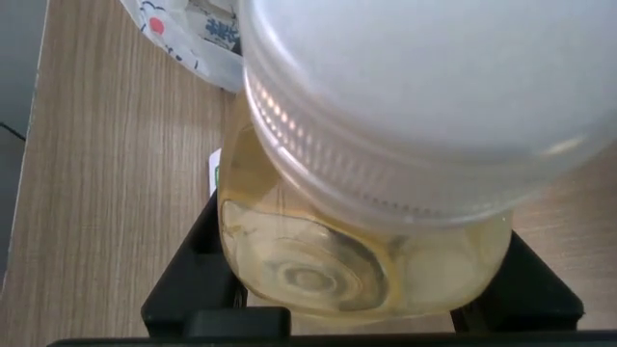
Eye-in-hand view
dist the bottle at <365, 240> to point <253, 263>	2.7 centimetres
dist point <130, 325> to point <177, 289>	19.6 centimetres
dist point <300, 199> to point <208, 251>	3.0 centimetres
